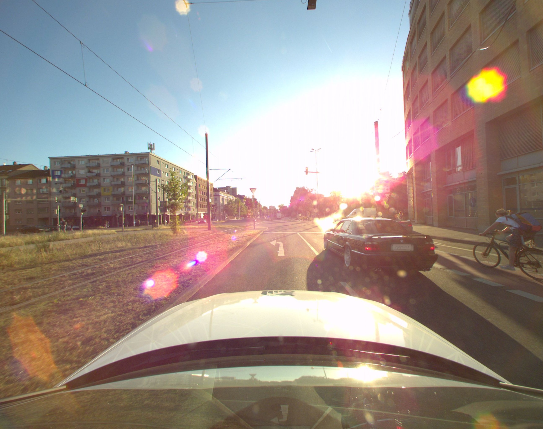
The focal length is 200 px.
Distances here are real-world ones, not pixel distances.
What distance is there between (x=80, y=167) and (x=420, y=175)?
82.9m

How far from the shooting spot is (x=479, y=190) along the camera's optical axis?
44.1 feet

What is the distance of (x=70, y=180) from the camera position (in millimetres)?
60030

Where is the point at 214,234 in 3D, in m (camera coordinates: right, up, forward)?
(-5.35, -1.84, 17.95)

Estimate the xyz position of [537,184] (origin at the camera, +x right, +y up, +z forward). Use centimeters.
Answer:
(1391, 151, 1077)

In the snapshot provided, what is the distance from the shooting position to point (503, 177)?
12499 mm

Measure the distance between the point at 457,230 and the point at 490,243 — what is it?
36.8ft

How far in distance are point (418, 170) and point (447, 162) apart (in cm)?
561

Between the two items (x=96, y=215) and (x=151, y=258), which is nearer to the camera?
(x=151, y=258)

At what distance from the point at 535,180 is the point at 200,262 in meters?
19.8

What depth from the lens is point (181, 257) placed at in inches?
295

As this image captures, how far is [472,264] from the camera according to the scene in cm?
589

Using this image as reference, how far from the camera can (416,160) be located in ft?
75.8

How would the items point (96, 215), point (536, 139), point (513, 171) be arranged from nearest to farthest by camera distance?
point (536, 139) → point (513, 171) → point (96, 215)

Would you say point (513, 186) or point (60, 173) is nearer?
point (513, 186)

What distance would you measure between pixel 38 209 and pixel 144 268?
85.7m

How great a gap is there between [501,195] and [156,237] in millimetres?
23250

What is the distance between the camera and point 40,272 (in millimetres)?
6265

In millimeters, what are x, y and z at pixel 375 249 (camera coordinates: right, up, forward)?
(2269, -802, 4590)

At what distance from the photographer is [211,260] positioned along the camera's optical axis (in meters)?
6.51

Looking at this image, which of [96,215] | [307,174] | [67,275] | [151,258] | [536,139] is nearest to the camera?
[67,275]

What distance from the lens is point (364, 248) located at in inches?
184
